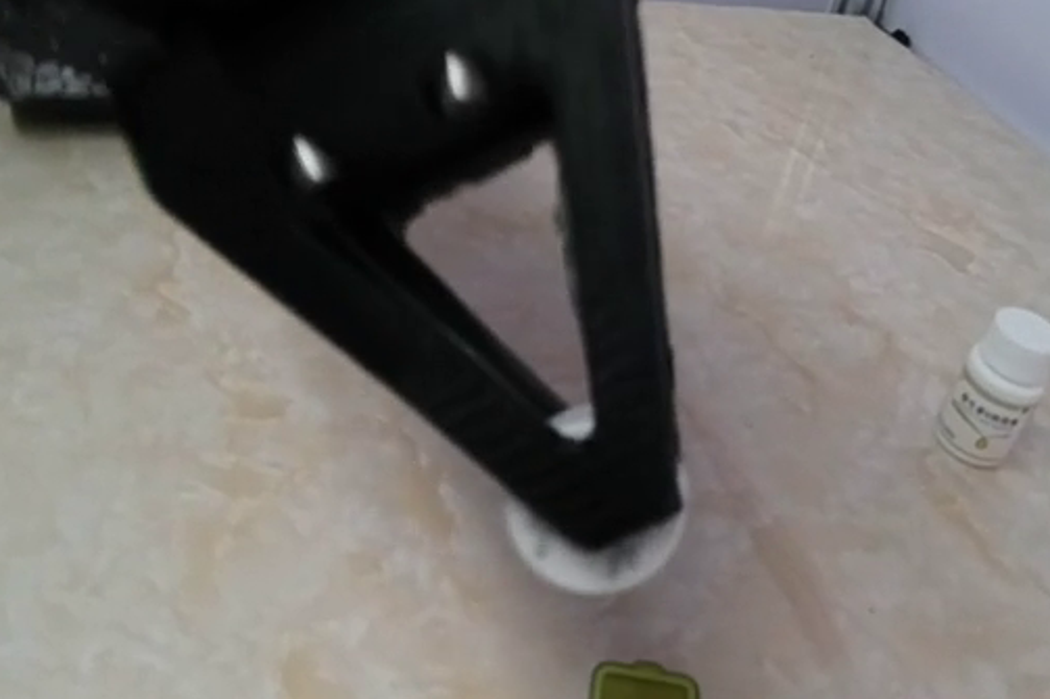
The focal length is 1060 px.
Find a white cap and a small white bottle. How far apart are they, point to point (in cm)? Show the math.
White cap: at (1023, 343), depth ~ 38.1 cm
Small white bottle: at (1000, 384), depth ~ 39.1 cm
Offset in the image plane ~ 1.6 cm
Depth offset = 39.1 - 38.1 = 1.0 cm
Straight-line distance = sqrt(offset in the image plane**2 + depth offset**2) = sqrt(1.6**2 + 1.0**2) = 1.9 cm
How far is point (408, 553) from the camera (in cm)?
32.2
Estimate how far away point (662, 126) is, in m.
0.596
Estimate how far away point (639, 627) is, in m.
0.320
